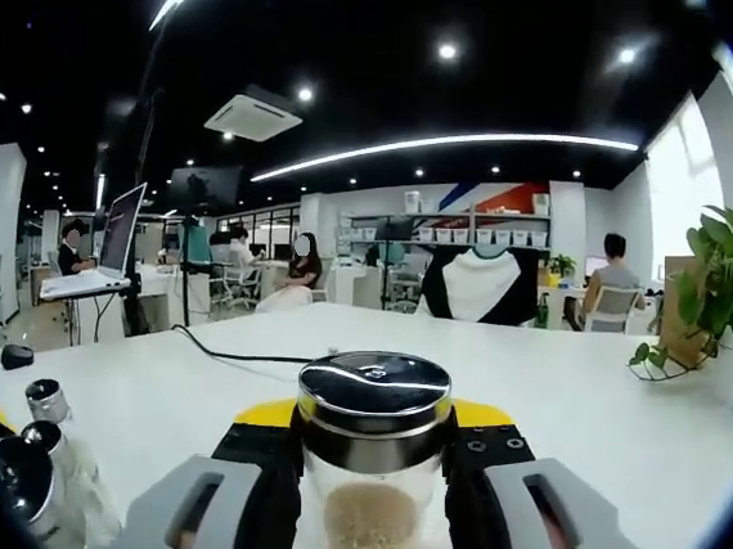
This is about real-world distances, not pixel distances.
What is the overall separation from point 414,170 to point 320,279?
3361mm

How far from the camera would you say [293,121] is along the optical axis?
2.670 m

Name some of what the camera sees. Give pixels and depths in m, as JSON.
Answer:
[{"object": "seasoning bottle", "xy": [374, 467], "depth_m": 0.071}, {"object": "white table", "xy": [583, 409], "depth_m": 0.244}]

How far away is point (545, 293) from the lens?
6.573 feet

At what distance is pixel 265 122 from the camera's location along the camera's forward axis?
8.627 ft

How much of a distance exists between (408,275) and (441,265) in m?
3.282

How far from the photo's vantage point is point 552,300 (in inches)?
76.67

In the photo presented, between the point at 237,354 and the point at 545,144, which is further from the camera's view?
the point at 545,144

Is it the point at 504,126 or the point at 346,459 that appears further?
the point at 504,126

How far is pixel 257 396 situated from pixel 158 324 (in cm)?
192.9

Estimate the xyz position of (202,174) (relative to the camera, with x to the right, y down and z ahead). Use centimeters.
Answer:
(-117.5, -72.0, 159.3)

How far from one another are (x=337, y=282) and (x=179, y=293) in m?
1.974

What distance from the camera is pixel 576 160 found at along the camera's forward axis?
10.885 ft

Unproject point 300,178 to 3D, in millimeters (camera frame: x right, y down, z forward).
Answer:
(-1397, -2027, 5346)

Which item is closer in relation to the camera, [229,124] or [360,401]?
[360,401]

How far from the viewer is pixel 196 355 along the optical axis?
40.7 centimetres

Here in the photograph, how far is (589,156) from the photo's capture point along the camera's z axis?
120.57 inches

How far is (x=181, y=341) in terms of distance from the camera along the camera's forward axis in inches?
18.23
